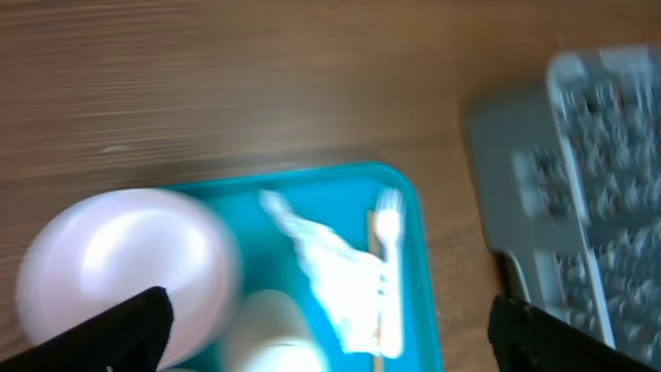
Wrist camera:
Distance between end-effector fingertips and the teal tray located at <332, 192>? 21.8 centimetres
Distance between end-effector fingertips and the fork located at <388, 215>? 23.7 centimetres
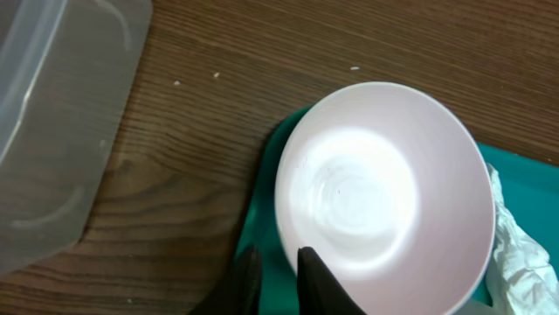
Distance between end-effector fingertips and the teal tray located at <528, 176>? 21.1 centimetres
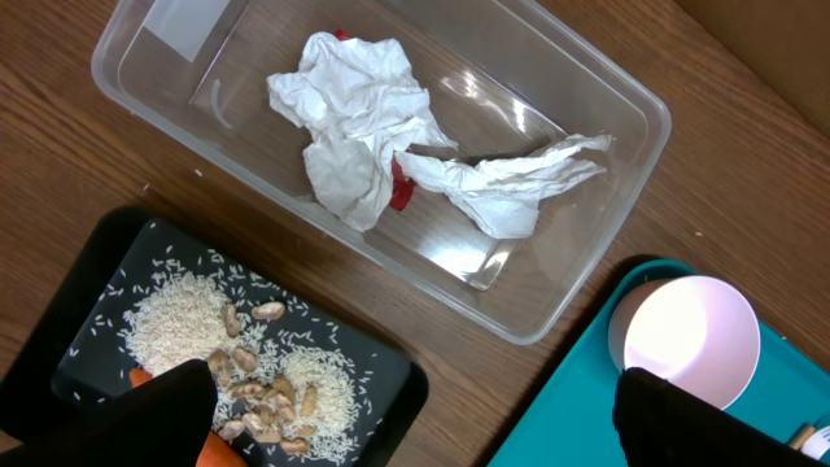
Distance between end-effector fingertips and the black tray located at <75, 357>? 36.1 centimetres
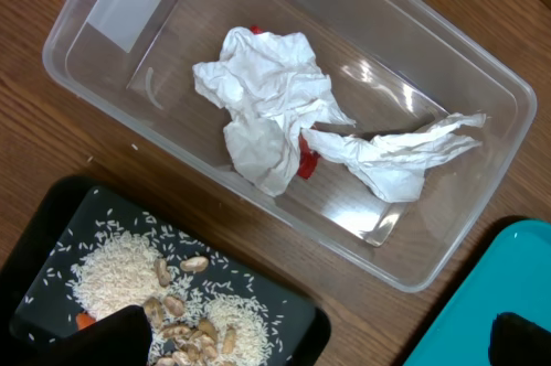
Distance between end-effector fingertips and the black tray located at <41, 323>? 36.1 centimetres
